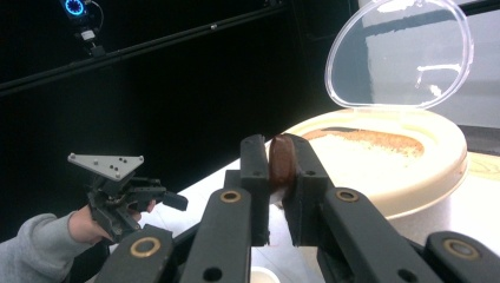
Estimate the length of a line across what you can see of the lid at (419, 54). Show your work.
Real size ≈ 15.7 cm
Edge pixels: (329, 54), (472, 54)
Size in pixels = 472 − 329 = 143 px
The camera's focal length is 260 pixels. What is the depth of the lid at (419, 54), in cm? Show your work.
Distance = focal length × real size ÷ size in pixels = 260 × 15.7 ÷ 143 = 28.5 cm
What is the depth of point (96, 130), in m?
1.01
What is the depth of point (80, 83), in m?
0.94
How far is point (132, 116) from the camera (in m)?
1.07
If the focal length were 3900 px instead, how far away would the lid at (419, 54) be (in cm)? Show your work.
Distance = focal length × real size ÷ size in pixels = 3900 × 15.7 ÷ 143 = 428.2 cm
